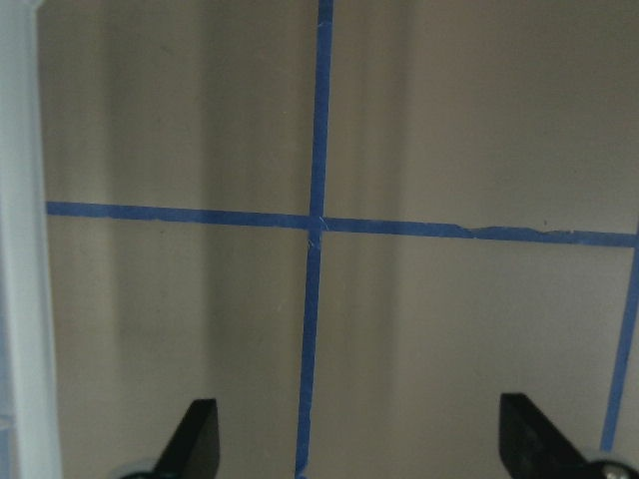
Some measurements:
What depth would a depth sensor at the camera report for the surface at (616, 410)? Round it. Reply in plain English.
The surface at (616, 410) has a depth from the camera of 35 centimetres.

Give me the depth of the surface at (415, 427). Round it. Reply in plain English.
Measured from the camera, the surface at (415, 427) is 36 centimetres away.

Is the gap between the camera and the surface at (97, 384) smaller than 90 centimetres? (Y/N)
Y

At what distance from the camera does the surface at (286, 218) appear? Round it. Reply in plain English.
Measured from the camera, the surface at (286, 218) is 33 centimetres away.

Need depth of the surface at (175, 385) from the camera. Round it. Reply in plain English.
In this image, the depth of the surface at (175, 385) is roughly 36 centimetres.

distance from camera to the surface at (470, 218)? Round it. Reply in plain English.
Along the camera's viewing axis, the surface at (470, 218) is 33 centimetres out.

